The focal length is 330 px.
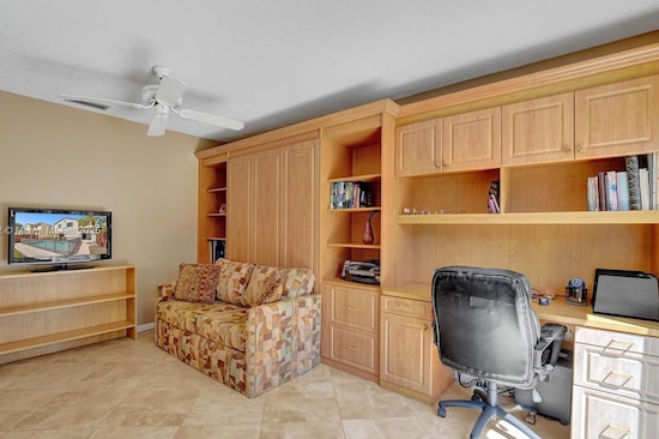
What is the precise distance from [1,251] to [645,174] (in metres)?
5.04

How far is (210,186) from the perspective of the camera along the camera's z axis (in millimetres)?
4675

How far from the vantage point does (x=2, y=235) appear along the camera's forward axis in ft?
10.2

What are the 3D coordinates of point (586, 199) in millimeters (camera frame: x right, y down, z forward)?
(1774, -133, 2281)

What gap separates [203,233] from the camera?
4.63 meters

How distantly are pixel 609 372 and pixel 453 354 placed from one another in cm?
79

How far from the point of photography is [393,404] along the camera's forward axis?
2.38 m

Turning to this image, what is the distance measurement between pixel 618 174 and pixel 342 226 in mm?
2167

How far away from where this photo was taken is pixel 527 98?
2264mm

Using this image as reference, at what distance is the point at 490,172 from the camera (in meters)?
2.67

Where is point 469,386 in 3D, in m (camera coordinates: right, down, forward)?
(1.03, 1.23, 2.38)

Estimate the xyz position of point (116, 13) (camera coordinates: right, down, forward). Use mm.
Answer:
(-1235, -1190, 1972)

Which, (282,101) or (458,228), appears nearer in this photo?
(458,228)

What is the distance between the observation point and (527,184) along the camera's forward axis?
2504mm

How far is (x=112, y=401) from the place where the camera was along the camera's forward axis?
2389 mm

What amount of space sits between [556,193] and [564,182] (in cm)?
9

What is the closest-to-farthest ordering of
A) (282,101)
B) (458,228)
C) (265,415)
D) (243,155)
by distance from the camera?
1. (265,415)
2. (458,228)
3. (282,101)
4. (243,155)

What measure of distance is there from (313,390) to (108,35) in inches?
114

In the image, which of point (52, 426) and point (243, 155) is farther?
point (243, 155)

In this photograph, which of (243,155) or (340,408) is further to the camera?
(243,155)

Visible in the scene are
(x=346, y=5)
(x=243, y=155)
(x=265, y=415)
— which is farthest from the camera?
(x=243, y=155)

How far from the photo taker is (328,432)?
2.05m

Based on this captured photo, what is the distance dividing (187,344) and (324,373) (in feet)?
4.25
